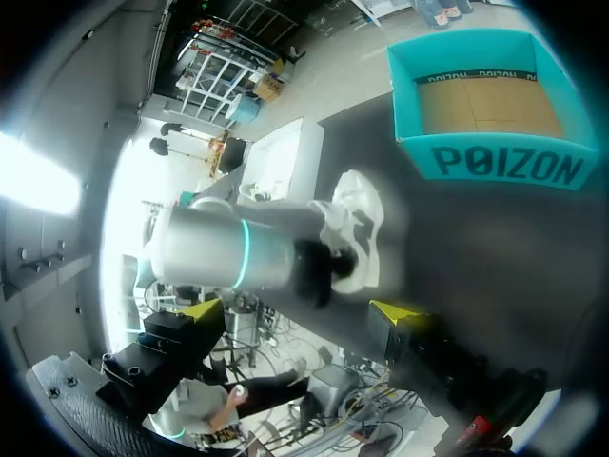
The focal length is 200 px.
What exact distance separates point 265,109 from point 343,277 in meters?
3.500

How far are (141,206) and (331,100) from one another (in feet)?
6.972

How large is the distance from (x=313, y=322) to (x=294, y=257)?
33.1 centimetres

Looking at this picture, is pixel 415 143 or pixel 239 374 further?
pixel 239 374

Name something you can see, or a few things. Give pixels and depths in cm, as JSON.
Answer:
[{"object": "shoe", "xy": [357, 224], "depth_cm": 41.8}]

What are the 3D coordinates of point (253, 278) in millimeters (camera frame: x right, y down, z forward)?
(-58, 63, 251)

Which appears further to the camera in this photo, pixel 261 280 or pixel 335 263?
pixel 335 263

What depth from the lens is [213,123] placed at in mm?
4137

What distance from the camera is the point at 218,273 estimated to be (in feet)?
0.734

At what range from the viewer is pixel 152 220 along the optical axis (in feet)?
4.628

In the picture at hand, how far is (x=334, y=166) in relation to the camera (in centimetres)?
57.2

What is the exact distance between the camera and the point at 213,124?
4.134 metres

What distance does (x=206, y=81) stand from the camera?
301.3 centimetres

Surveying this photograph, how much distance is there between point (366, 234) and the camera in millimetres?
430

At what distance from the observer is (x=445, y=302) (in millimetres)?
286

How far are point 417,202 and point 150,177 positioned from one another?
4.842 m

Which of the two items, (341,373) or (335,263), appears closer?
(335,263)

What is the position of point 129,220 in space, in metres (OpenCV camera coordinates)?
(-3.619, -0.198, 3.201)
